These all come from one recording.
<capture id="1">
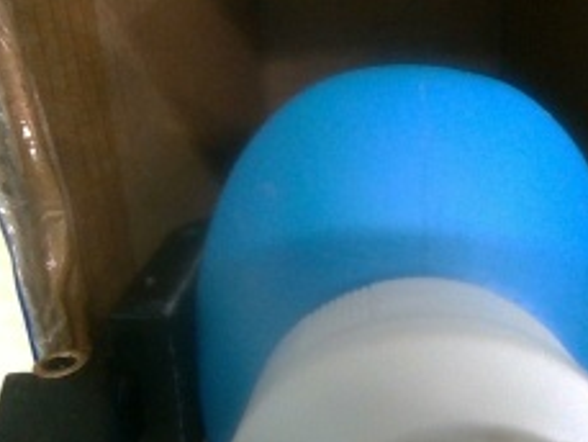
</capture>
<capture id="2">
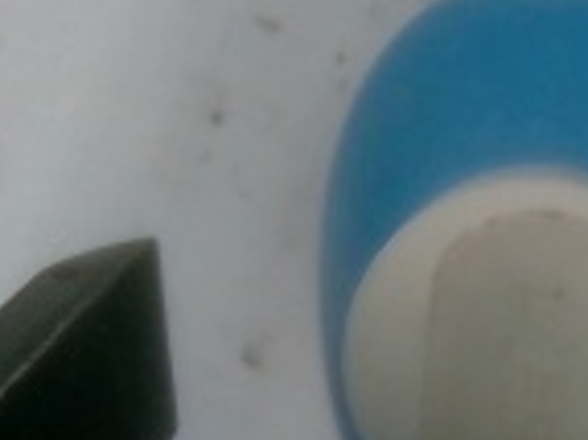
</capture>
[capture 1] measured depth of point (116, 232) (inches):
3.1
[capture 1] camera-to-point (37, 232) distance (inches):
2.9
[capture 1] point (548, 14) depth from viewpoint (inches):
6.3
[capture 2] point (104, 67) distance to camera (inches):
11.1
